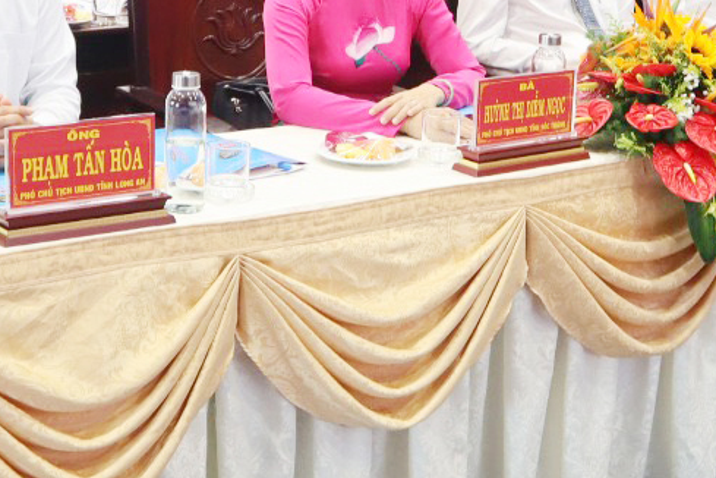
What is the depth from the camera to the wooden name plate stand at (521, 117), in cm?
268.2
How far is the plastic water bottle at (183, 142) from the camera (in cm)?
247.3
